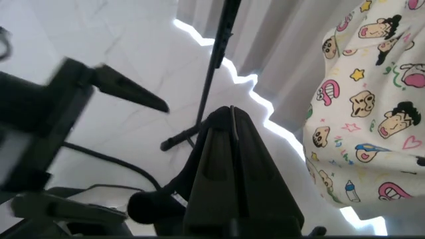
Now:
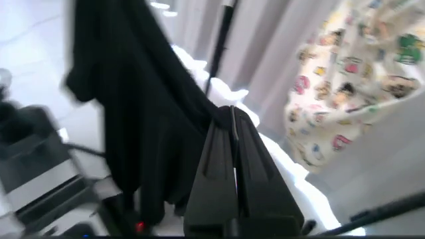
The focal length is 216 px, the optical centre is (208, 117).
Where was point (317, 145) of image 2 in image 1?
[352, 183]
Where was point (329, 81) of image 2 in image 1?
[372, 92]
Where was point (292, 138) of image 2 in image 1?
[314, 162]
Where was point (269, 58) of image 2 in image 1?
[282, 42]
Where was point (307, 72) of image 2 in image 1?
[338, 74]
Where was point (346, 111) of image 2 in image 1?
[416, 161]
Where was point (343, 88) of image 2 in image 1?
[399, 110]
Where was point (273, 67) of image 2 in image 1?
[286, 52]
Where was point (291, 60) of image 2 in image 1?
[309, 45]
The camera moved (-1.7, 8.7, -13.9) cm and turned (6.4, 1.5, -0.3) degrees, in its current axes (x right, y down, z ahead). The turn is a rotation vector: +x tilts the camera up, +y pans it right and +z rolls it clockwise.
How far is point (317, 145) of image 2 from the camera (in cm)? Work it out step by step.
Match in image 1: (352, 183)
Lens distortion: small
With the camera's turn undone = (352, 183) rotated by (-6.4, -1.5, 0.3) degrees = (349, 210)
Parallax in y = 210 - 145 = 65 px
Pixels from centre = 210 - 117 = 93 px
Depth = (focal length × move down - pixels from centre × move ahead) / parallax = (216 × 8.7 - 93 × (-13.9)) / 65 = (1879.2 - (-1292.7)) / 65 = 3171.9 / 65 = 48.8 cm
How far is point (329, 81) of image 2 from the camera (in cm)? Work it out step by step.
Match in image 1: (372, 92)
Lens distortion: small
With the camera's turn undone = (372, 92) rotated by (-6.4, -1.5, 0.3) degrees = (362, 117)
Parallax in y = 117 - 81 = 36 px
Pixels from centre = 117 - 117 = 0 px
Depth = (focal length × move down - pixels from centre × move ahead) / parallax = (216 × 8.7 - 0 × (-13.9)) / 36 = (1879.2 - 0) / 36 = 1879.2 / 36 = 52.2 cm
